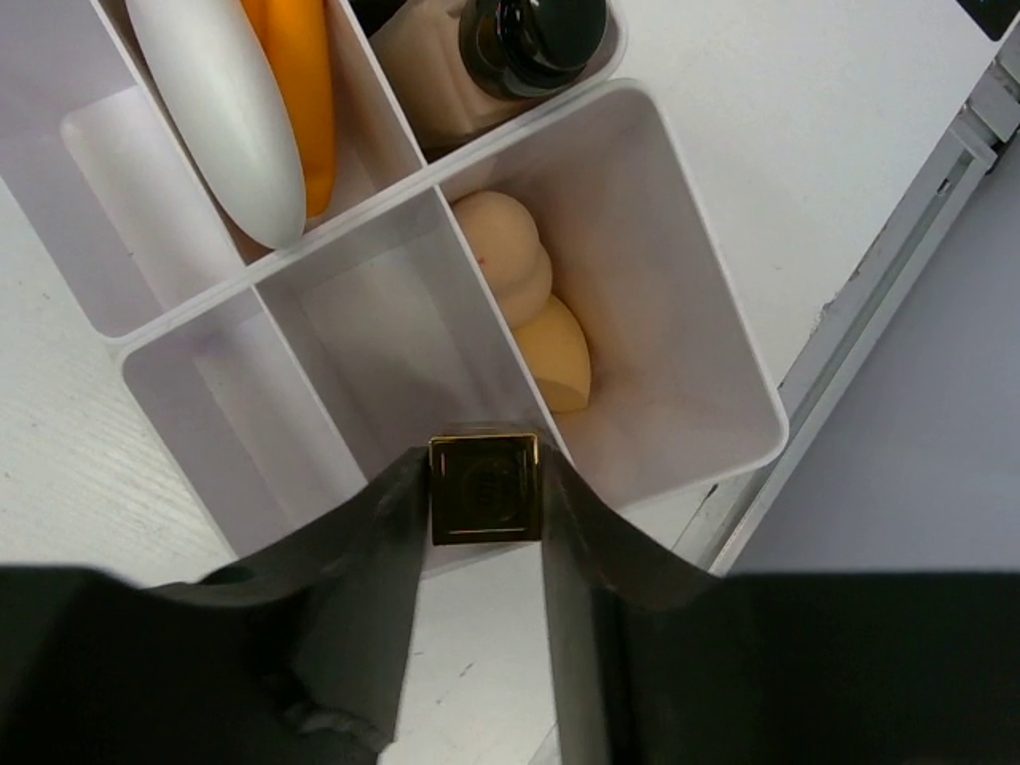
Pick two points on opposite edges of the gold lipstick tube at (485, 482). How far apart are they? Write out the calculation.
True size ≈ 2.4 cm
Opposite edges: (484, 434), (487, 542)
Apparent size = sqrt((487 - 484)^2 + (542 - 434)^2) = 108 px
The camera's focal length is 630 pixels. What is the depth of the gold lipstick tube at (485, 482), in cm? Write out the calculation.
Distance = focal length * true size / apparent size = 630 * 2.4 / 108 = 14.0 cm
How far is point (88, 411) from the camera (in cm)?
23.8
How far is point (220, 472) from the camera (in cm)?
20.8
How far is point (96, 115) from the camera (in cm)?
22.6
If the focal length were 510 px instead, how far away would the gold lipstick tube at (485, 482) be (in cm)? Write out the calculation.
Distance = focal length * true size / apparent size = 510 * 2.4 / 108 = 11.3 cm
